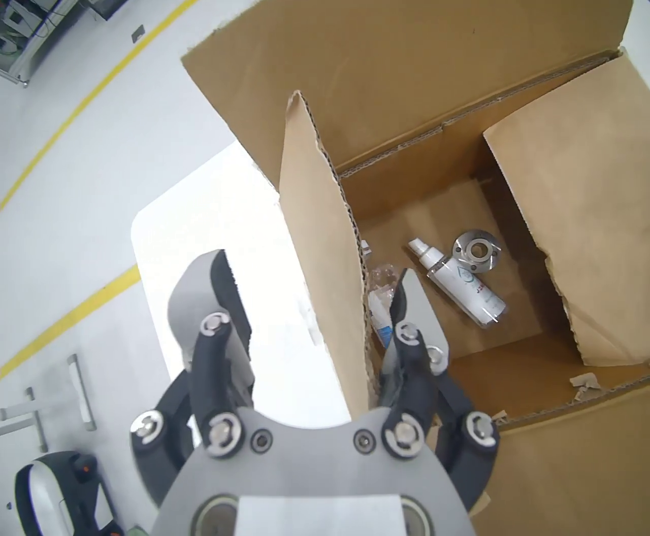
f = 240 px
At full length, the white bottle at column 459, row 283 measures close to 13.6cm.
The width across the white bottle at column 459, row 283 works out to 3.5cm.
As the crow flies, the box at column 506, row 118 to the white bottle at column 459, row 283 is 17.3cm.
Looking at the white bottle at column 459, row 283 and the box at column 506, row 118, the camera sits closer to the box.
